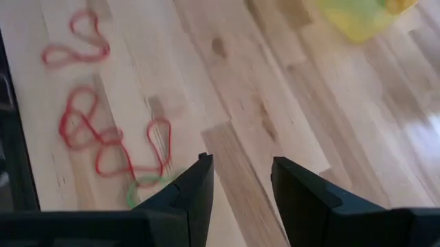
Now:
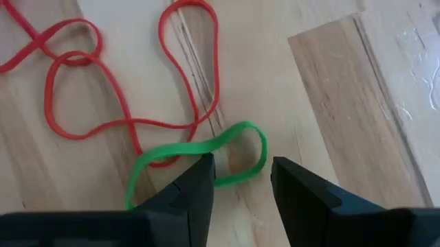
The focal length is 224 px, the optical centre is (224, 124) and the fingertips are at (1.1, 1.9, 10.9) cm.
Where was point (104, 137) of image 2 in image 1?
[119, 175]
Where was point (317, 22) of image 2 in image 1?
[213, 125]
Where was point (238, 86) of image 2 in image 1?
[179, 153]
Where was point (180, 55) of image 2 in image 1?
[155, 141]
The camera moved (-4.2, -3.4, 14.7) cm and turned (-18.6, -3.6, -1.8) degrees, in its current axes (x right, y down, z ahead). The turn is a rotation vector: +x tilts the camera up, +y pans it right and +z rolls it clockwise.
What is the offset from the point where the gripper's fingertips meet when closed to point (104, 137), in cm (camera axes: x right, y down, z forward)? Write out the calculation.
Match in image 1: (119, 175)
Lens distortion: small
Corrected for the turn = (119, 175) rotated by (18.6, 3.6, 1.8) degrees = (137, 98)
Parallax in y = 98 - 137 = -39 px
Pixels from centre = 98 - 124 = -26 px
Depth = (focal length × move down - pixels from centre × move ahead) / parallax = (224 × (-3.4) - (-26) × 14.7) / (-39) = (-761.6 - (-382.2)) / (-39) = -379.4 / (-39) = 9.7 cm
Right of the camera = (x - centre x) × depth / focal length = (104 - 224) × 9.7 / 224 = -5.2 cm
Down from the camera = (y - centre y) × depth / focal length = (137 - 124) × 9.7 / 224 = 0.6 cm
Offset = (right, down, depth) - fingertips = (-5.2, 0.6, 9.7) - (1.1, 1.9, 10.9) = (-6.3, -1.3, -1.2) cm
Would the fingertips close on that exact spot? no
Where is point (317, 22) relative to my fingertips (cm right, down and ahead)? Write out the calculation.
Match in image 1: (213, 125)
Lens distortion: small
Corrected for the turn = (213, 125) rotated by (18.6, 3.6, 1.8) degrees = (228, 50)
Parallax in x = 228 - 317 = -89 px
Pixels from centre = 228 - 224 = 4 px
Depth = (focal length × move right - pixels from centre × move ahead) / parallax = (224 × (-4.2) - 4 × 14.7) / (-89) = (-940.8 - 58.8) / (-89) = -999.6 / (-89) = 11.2 cm
Right of the camera = (x - centre x) × depth / focal length = (317 - 224) × 11.2 / 224 = 4.6 cm
Down from the camera = (y - centre y) × depth / focal length = (22 - 124) × 11.2 / 224 = -5.1 cm
Offset = (right, down, depth) - fingertips = (4.6, -5.1, 11.2) - (1.1, 1.9, 10.9) = (3.5, -7.0, 0.3) cm
Would the fingertips close on that exact spot? no
